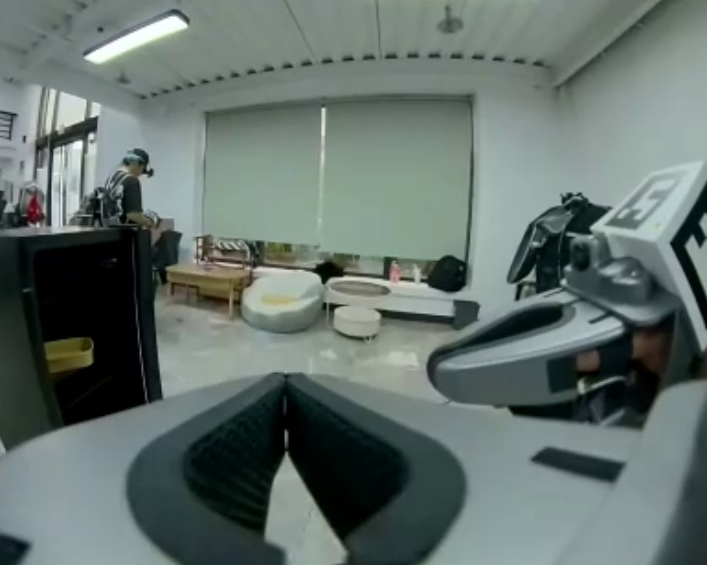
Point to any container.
x=68, y=356

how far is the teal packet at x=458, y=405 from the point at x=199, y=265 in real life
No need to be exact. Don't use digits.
not visible

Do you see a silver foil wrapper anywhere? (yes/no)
no

